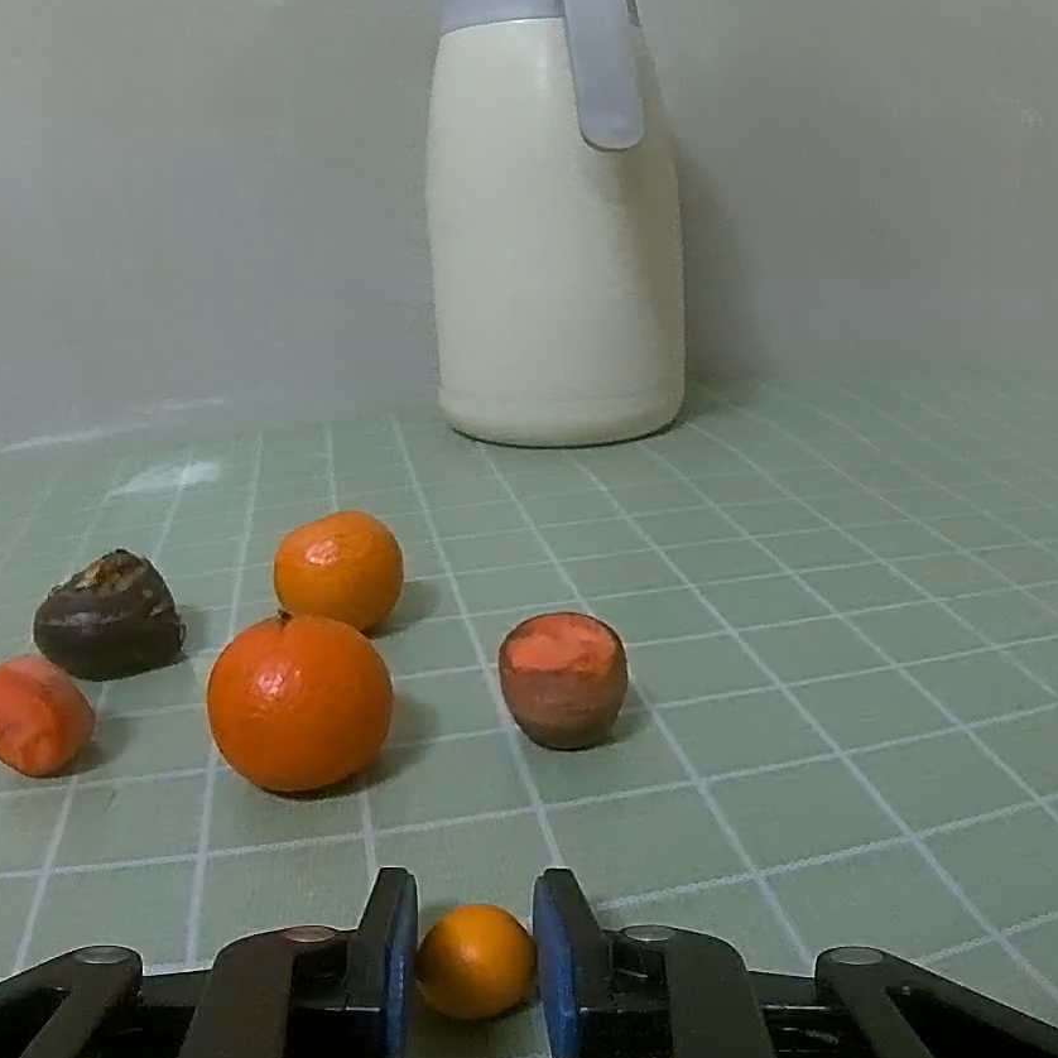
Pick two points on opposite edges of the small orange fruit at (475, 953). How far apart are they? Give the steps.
Physical size ~ 1.9 cm
Opposite edges: (475, 904), (475, 1022)
Size in the image = 1022 - 904 = 118 px
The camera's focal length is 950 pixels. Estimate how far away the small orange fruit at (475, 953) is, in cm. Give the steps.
Depth = focal length * physical size / size in the image = 950 * 1.9 / 118 = 15.3 cm
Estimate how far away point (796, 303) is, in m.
0.545
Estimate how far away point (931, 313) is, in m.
0.557
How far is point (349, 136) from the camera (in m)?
0.473
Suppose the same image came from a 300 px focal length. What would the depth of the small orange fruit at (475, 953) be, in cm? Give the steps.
Depth = focal length * physical size / size in the image = 300 * 1.9 / 118 = 4.8 cm
